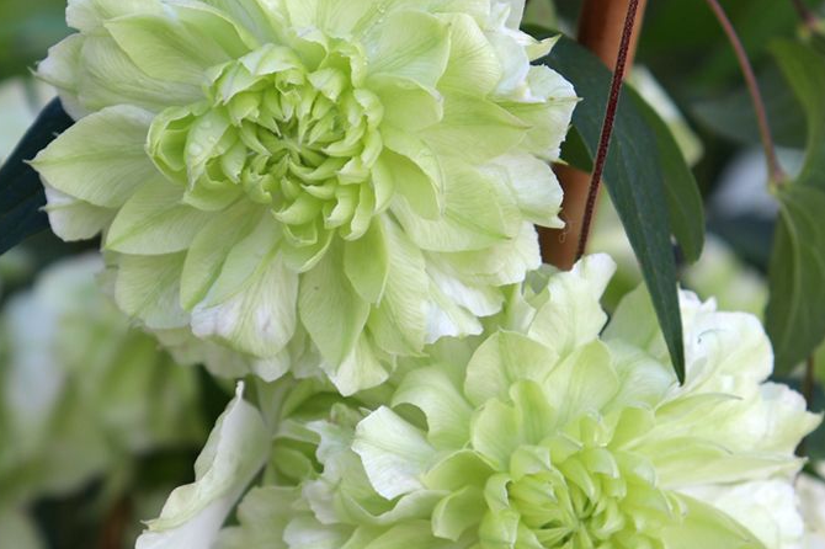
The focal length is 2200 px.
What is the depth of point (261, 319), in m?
0.415
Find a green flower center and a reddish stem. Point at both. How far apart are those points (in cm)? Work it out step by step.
Green flower center: at (281, 143), depth: about 41.2 cm
Reddish stem: at (623, 63), depth: about 42.2 cm
Offset in the image plane: about 6.7 cm
Depth offset = 42.2 - 41.2 = 1.0 cm
Distance = sqrt(offset in the image plane^2 + depth offset^2) = sqrt(6.7^2 + 1.0^2) = 6.8 cm
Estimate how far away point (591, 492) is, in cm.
42.8
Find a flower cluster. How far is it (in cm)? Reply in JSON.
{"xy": [527, 517], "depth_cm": 43.2}
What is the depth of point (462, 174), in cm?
41.2
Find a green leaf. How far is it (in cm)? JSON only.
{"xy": [628, 184], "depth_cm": 44.3}
